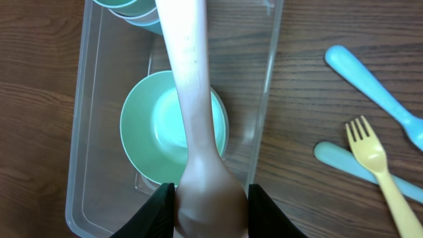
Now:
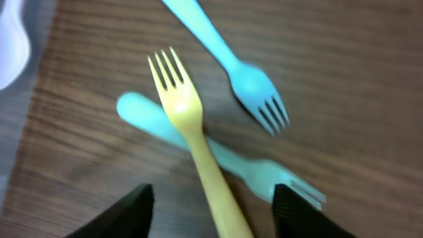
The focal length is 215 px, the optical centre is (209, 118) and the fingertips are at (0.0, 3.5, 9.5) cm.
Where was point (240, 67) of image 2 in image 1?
[415, 121]
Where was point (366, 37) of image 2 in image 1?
out of view
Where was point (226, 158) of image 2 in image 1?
[408, 189]
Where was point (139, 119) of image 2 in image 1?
[333, 160]
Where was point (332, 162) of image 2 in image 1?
out of view
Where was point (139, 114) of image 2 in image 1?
[333, 157]
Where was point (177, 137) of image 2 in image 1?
[365, 173]
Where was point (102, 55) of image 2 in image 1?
[297, 116]
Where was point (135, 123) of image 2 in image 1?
[329, 163]
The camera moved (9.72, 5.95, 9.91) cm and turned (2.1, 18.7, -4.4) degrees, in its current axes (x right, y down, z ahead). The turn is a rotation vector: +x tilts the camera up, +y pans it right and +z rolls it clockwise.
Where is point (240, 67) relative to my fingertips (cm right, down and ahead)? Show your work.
Match in image 1: (415, 121)
Lens distortion: small
With the camera's turn undone = (415, 121) rotated by (-2.1, -18.7, 4.4) degrees = (309, 138)
Disparity in y = 138 − 67 = 71 px
Pixels from centre = 138 − 118 = 20 px
Depth = (focal length × move down − pixels from centre × move ahead) / disparity = (215 × 5.95 − 20 × 9.91) / 71 = (1279.25 − 198.2) / 71 = 1081.05 / 71 = 15.2 cm
Right of the camera = (x − centre x) × depth / focal length = (240 − 209) × 15.2 / 215 = 2.2 cm
Down from the camera = (y − centre y) × depth / focal length = (67 − 118) × 15.2 / 215 = -3.6 cm
Offset = (right, down, depth) − fingertips = (2.2, -3.6, 15.2) − (0.0, 3.5, 9.5) = (2.2, -7.1, 5.7) cm
Between the fingers? no
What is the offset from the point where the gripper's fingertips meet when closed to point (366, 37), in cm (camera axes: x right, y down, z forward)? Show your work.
Match in image 1: out of view, so can't triangulate
Depth ≈ 16.1 cm
Right of the camera = (x − centre x) × depth / focal length = (366 − 209) × 16.1 / 215 = 11.8 cm
Down from the camera = (y − centre y) × depth / focal length = (37 − 118) × 16.1 / 215 = -6.1 cm
Offset = (right, down, depth) − fingertips = (11.8, -6.1, 16.1) − (0.0, 3.5, 9.5) = (11.8, -9.6, 6.6) cm
Between the fingers? no
